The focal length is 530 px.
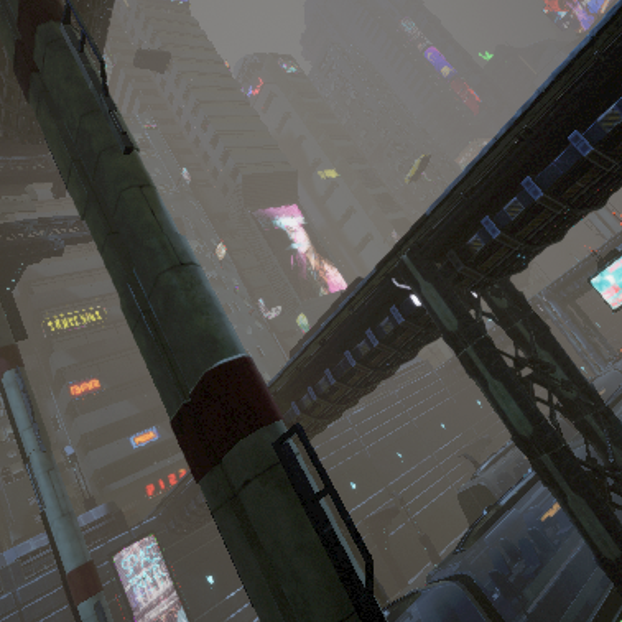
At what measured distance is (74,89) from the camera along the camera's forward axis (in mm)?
9589

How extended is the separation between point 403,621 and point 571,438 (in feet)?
45.6

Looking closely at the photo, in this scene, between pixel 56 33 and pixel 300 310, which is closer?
pixel 56 33

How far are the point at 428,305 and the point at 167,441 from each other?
37.5 metres

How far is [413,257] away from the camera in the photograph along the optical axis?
555 inches

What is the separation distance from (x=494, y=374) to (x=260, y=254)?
2177 inches

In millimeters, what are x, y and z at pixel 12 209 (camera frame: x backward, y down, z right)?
(-37556, -7348, -21180)

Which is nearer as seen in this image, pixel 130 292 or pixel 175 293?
pixel 175 293

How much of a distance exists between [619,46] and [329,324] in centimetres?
1064

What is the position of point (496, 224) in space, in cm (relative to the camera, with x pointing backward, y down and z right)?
(-1197, -204, 431)

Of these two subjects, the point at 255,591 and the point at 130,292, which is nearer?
the point at 255,591

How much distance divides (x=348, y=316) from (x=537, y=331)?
226 inches

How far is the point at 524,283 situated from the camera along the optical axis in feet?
243

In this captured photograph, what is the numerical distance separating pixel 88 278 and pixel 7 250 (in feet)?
87.0

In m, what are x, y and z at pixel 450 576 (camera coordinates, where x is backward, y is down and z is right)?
(-13.85, 6.59, 3.51)

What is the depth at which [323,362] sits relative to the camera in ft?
58.8

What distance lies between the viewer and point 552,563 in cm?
1444

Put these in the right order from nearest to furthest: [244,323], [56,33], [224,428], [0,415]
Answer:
[224,428]
[56,33]
[0,415]
[244,323]

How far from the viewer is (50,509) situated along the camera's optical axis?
2014cm

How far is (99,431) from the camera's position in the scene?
44.4m

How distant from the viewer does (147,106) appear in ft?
245

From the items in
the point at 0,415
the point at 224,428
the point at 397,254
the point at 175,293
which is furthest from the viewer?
the point at 0,415

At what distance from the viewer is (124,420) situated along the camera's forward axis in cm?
4565
